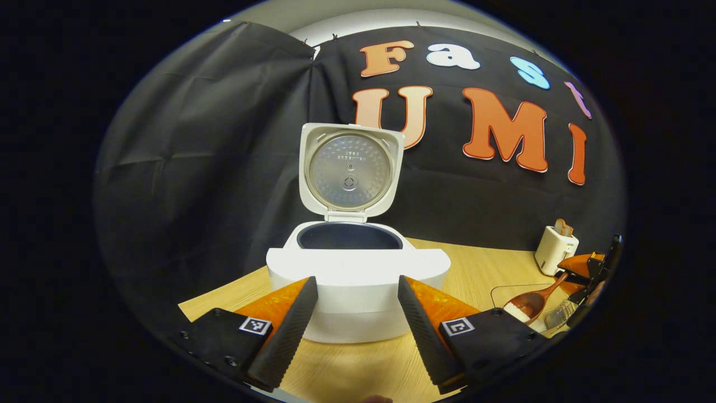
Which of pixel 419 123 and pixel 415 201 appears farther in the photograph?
pixel 415 201

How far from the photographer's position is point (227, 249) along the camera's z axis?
54.5 cm

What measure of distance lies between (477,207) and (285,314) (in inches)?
26.56

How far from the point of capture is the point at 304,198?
41.6cm

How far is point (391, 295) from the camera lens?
0.160m

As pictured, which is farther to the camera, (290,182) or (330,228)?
(290,182)

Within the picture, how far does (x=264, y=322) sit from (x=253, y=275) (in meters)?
0.437

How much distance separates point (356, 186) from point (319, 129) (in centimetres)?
17.6

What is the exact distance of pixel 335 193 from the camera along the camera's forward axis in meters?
0.430

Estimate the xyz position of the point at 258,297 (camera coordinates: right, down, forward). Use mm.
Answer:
(-229, 243, 313)

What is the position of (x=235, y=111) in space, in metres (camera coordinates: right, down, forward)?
(-0.476, -0.408, 0.477)

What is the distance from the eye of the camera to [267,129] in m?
0.629

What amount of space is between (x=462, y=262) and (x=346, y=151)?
535 mm

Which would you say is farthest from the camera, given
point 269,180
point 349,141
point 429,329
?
point 269,180

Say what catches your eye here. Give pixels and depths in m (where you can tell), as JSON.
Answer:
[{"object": "white toaster", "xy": [555, 249]}, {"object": "clear rice container", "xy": [503, 294]}, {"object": "wooden spoon", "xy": [531, 302]}, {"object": "white rice cooker", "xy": [358, 268]}, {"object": "wooden table", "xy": [481, 268], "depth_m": 0.445}]

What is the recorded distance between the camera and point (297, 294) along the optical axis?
11.3 centimetres

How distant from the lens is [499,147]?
433 mm

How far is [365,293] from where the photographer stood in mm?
156
